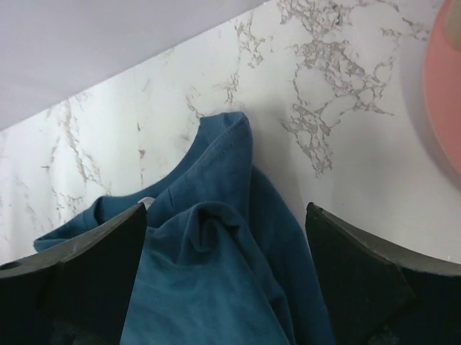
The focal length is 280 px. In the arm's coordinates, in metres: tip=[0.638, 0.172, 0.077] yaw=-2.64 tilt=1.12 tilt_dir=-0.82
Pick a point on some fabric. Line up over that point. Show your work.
Fabric: at (226, 276)
Going straight down, the gripper lands at: (231, 213)
Offset right in the image ≈ -0.005 m
Offset up in the image ≈ -0.034 m
Image right, in the arm's axes = (cos(yaw), sin(yaw)) = (cos(-2.64), sin(-2.64)) = (-0.877, -0.481)
Image up, in the arm's axes = (-sin(yaw), cos(yaw)) = (0.481, -0.877)
Move = offset right · image right + offset up · image up = -0.005 · (-0.877, -0.481) + (-0.034) · (0.481, -0.877) = (-0.012, 0.032) m
New position = tip + move = (0.638, 0.172) + (-0.012, 0.032) = (0.626, 0.204) m
Distance to move = √((-0.012)² + 0.032²) = 0.034 m
Lined up already (within 0.02 m)? 0.034 ≥ 0.02, so no
